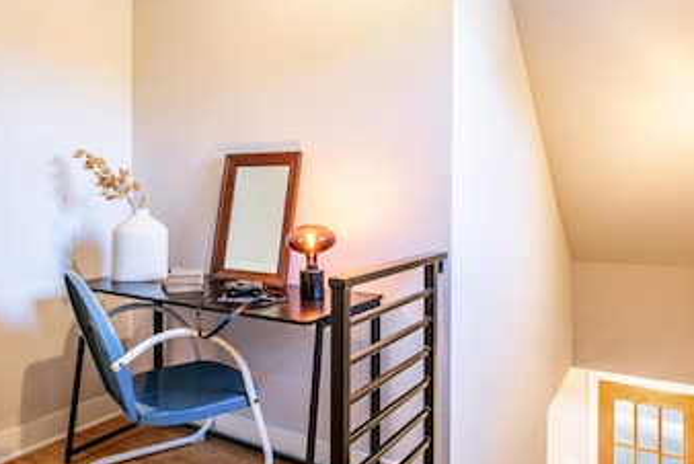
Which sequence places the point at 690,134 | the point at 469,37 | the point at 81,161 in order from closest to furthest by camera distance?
the point at 469,37, the point at 81,161, the point at 690,134

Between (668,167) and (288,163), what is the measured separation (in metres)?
2.28

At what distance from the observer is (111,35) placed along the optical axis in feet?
8.69

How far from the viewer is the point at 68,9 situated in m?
2.44

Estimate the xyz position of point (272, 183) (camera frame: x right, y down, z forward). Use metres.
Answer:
(-0.33, -0.21, 2.36)

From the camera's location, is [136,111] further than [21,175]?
Yes

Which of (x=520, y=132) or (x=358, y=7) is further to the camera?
(x=520, y=132)

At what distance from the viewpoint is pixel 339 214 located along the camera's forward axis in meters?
2.24

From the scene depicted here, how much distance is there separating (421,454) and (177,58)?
2068 millimetres

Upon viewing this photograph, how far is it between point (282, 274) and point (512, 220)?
1.21 m

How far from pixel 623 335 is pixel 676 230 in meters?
1.00

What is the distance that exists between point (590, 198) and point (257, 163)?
2.35 meters

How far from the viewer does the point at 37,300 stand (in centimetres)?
238

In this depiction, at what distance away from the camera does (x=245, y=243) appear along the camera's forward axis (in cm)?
241

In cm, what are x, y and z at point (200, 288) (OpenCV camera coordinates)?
(-61, 23, 224)

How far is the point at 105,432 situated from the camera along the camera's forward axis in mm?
2585

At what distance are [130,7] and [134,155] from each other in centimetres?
76

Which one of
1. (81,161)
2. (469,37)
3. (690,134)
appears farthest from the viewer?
(690,134)

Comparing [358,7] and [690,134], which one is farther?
[690,134]

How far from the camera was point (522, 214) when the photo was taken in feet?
9.71

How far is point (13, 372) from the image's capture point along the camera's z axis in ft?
7.57

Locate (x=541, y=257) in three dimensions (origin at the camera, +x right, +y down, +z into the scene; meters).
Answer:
(1.15, 0.14, 3.40)

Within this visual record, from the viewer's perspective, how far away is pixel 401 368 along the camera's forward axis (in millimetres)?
1702
